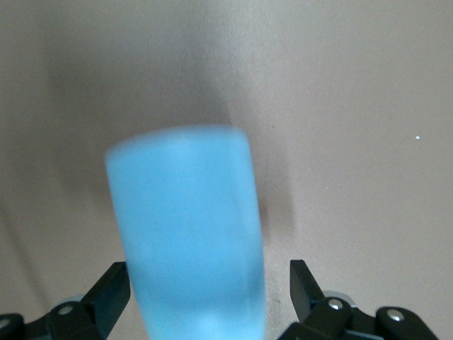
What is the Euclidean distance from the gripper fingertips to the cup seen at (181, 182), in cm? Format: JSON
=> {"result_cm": 7.4}
